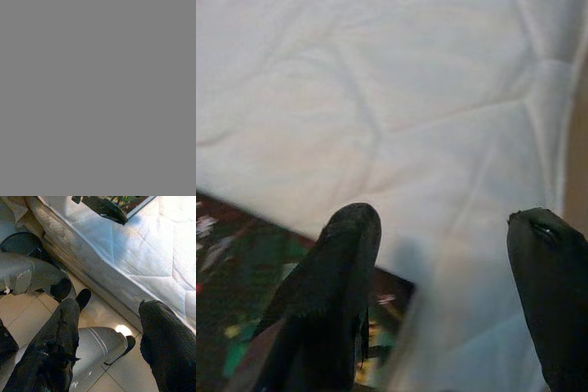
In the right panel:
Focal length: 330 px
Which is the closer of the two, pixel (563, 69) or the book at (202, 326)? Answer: book at (202, 326)
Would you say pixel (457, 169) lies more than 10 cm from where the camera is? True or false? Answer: True
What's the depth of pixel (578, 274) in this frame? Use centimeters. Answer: 6.3
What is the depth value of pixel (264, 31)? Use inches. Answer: 9.6
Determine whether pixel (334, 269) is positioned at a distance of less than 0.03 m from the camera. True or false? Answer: False
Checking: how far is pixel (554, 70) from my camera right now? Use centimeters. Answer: 21.9
